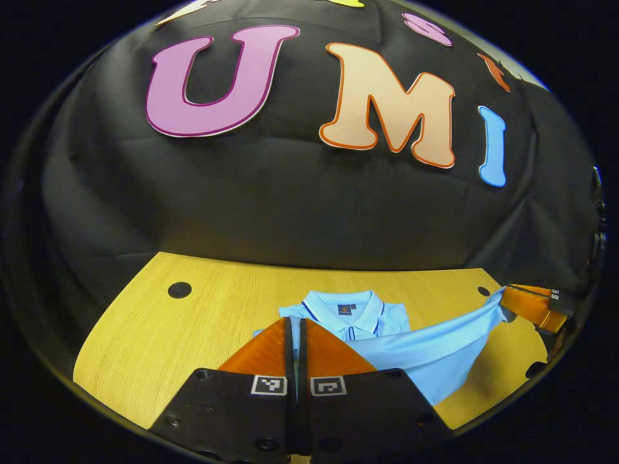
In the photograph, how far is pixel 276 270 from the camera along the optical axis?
468 millimetres

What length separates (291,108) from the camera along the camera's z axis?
29.3cm

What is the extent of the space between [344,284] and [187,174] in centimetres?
43.2

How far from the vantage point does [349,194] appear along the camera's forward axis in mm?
391

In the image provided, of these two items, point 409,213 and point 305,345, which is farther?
point 409,213

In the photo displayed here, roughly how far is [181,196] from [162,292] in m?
0.23

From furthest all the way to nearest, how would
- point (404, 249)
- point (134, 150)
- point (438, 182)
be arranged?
point (404, 249) > point (438, 182) > point (134, 150)

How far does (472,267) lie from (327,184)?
63.8 cm

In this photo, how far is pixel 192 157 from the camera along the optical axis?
31.8cm

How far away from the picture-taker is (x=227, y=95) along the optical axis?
25.6cm

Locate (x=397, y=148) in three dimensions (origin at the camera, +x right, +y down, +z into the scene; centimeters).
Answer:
(17.3, -18.3, 34.4)

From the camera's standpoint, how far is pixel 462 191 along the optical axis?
405 mm

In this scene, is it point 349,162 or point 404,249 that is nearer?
point 349,162

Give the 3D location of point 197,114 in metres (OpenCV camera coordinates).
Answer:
(-0.193, -0.238, 0.267)

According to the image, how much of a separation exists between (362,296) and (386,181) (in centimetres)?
27.4

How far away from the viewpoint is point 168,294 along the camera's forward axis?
0.33 meters

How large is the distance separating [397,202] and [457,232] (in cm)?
24.6

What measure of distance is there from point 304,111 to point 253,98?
0.09m

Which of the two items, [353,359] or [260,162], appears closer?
[353,359]

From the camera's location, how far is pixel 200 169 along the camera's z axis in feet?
1.10

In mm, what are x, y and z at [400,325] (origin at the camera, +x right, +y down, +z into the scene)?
(175, 199, 325)

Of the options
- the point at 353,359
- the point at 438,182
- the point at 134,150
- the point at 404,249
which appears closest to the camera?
the point at 353,359

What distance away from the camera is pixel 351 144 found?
0.34 m
